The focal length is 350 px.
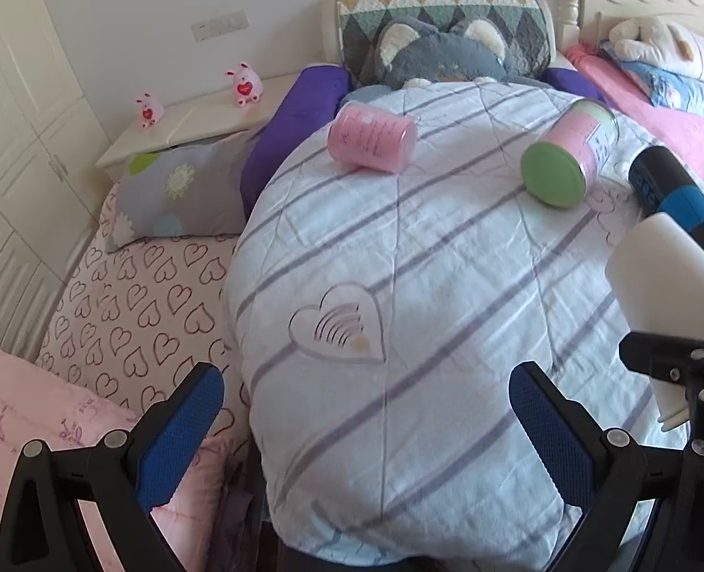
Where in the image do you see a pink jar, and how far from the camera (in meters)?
(372, 137), 0.290 meters

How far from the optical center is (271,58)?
1.113m

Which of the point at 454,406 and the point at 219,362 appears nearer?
the point at 454,406

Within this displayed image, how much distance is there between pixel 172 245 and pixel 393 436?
100.2 cm

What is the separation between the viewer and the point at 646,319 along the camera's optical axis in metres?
0.113

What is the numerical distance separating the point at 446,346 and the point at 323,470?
110mm

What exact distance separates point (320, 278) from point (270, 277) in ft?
0.138

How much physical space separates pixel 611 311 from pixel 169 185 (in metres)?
1.115

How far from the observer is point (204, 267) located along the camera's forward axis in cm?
89.1

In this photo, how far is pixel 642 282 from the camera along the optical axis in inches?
4.56

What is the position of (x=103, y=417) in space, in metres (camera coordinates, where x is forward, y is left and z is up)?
(0.487, 0.465, -0.253)

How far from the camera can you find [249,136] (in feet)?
3.043

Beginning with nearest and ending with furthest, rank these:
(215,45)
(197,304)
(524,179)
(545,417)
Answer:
(545,417)
(524,179)
(197,304)
(215,45)

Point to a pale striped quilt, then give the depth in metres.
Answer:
[428, 301], 0.234 metres

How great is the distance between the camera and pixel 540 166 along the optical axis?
25.0 centimetres

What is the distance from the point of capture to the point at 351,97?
80.1cm

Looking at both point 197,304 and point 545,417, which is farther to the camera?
point 197,304

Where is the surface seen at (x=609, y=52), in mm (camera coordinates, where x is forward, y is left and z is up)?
(721, -882, 788)

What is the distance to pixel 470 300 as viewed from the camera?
22.8cm

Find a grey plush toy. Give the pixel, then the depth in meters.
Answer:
(445, 52), 0.742 meters
